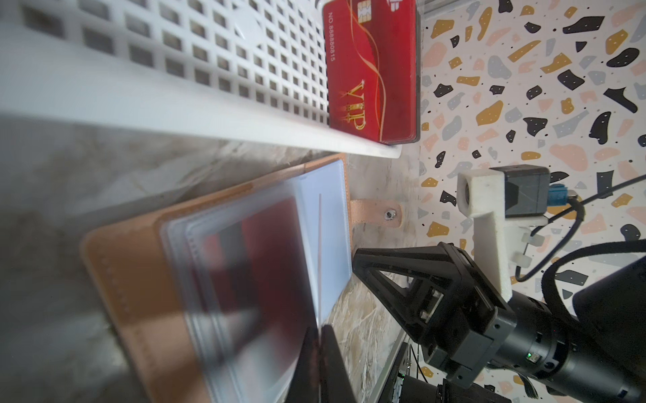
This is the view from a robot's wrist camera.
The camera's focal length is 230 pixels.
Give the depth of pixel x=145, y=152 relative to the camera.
It's about 7.1 centimetres away.
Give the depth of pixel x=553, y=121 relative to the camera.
It's about 49.9 centimetres away.
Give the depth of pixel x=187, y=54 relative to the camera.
It's about 7.9 centimetres away.
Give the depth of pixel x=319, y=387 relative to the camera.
It's about 6.5 centimetres away.
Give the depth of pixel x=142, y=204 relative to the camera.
It's about 7.0 centimetres away.
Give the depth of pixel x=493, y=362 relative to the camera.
It's about 16.9 centimetres away.
